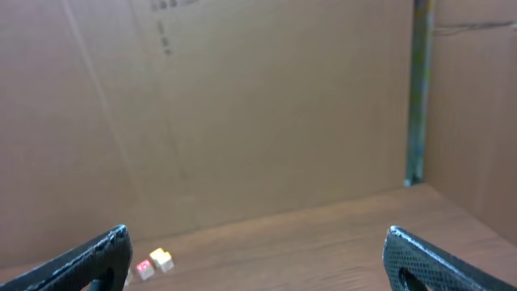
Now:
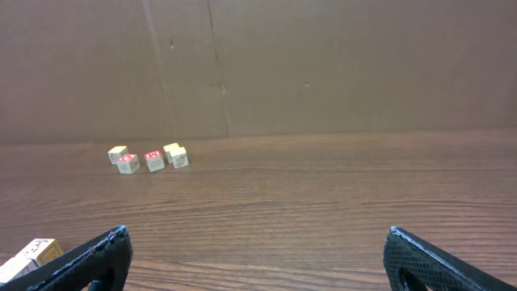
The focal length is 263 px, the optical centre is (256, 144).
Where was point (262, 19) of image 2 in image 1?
[213, 147]
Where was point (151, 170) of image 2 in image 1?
[144, 278]
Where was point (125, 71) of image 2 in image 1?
[106, 194]
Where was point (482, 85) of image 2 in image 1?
[367, 168]
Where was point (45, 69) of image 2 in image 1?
[28, 202]
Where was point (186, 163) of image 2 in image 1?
[172, 266]
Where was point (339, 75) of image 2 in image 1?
[275, 175]
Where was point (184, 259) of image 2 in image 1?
out of view
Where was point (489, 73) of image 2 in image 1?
[369, 161]
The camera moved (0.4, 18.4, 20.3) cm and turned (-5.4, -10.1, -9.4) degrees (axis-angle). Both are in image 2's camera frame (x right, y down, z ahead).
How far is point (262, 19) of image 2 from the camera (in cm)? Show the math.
In image 1: (213, 147)
Lens distortion: small
With the camera's turn undone = (213, 147) rotated by (5.4, 10.1, 9.4) degrees = (262, 119)
Parallax in y = 119 - 19 = 100 px
Pixels from centre = 119 - 144 = -25 px
Depth = (focal length × move down - pixels from centre × move ahead) / parallax = (263 × 18.4 - (-25) × 20.3) / 100 = (4839.2 - (-507.5)) / 100 = 5346.7 / 100 = 53.5 cm
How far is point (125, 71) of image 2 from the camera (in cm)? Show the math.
In image 1: (106, 194)
Lens distortion: small
With the camera's turn undone = (106, 194) rotated by (5.4, 10.1, 9.4) degrees = (160, 147)
Parallax in y = 147 - 71 = 76 px
Pixels from centre = 147 - 144 = 3 px
Depth = (focal length × move down - pixels from centre × move ahead) / parallax = (263 × 18.4 - 3 × 20.3) / 76 = (4839.2 - 60.9) / 76 = 4778.3 / 76 = 62.9 cm
